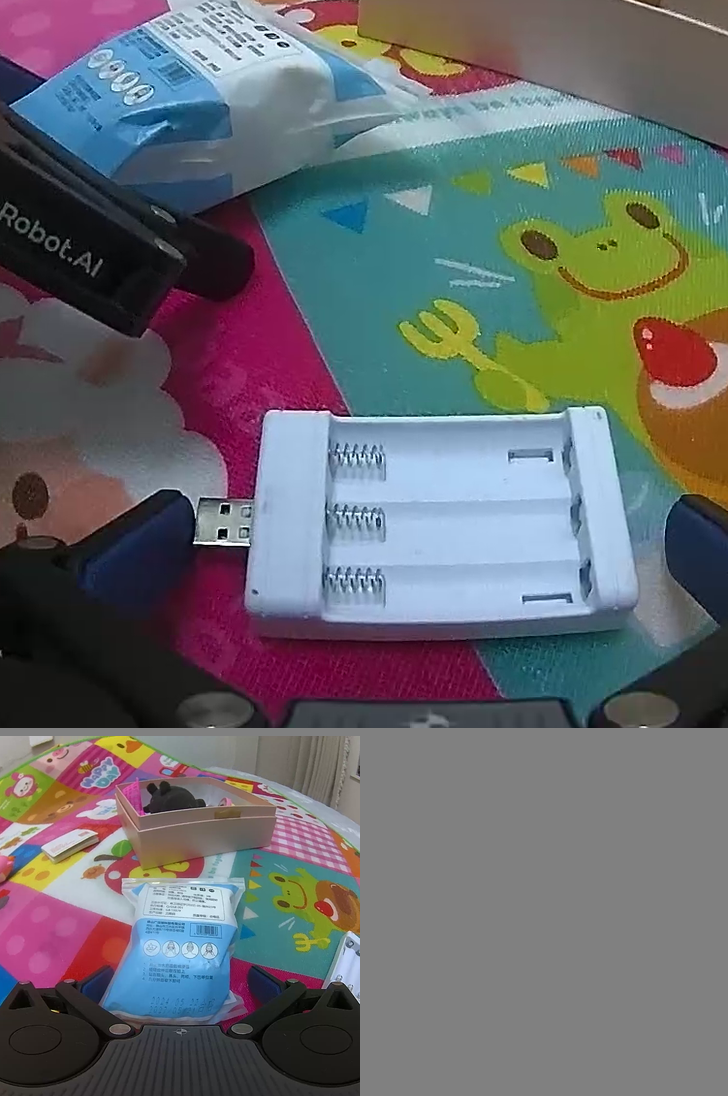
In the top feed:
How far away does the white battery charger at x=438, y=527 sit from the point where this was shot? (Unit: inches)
5.0 inches
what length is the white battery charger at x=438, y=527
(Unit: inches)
2.7 inches
